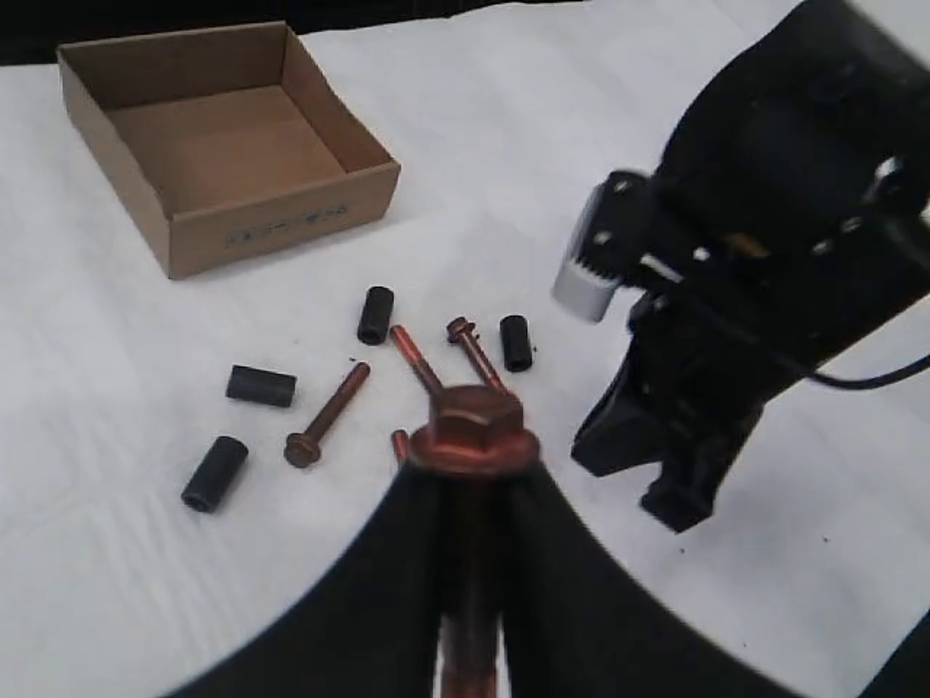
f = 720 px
From the camera, how far is the held bolt? Tell me briefly.
The scene depth at the held bolt is 102 mm.
How wide should I open the fingers to get around the cardboard box? Tell me briefly.
The breadth of the cardboard box is about 153 mm.
Find the depth of the loose bolts. Answer in a sentence.
From the viewpoint of this photo, the loose bolts are 383 mm away.
Determine the distance from the cardboard box at (x=240, y=226) to the loose bolts at (x=329, y=415). Answer in a sentence.
distance from the cardboard box to the loose bolts is roughly 117 mm
